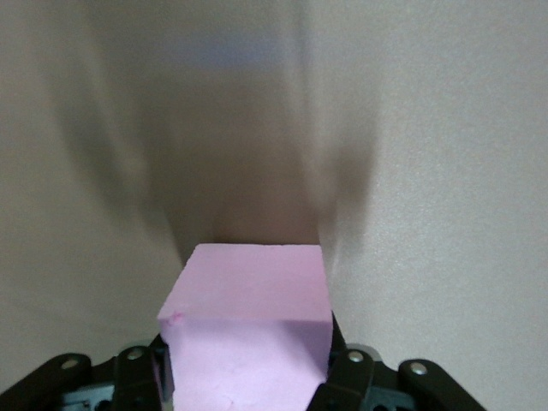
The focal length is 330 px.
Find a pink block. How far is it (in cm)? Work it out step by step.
Location: (244, 317)
Edge pixels: (161, 327), (331, 327)
Size in pixels = 331 - 161 = 170 px
True size ~ 6.1 cm
Depth = focal length * true size / size in pixels = 330 * 6.1 / 170 = 11.8 cm
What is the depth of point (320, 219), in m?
0.159
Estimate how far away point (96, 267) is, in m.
0.189
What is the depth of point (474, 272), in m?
0.160
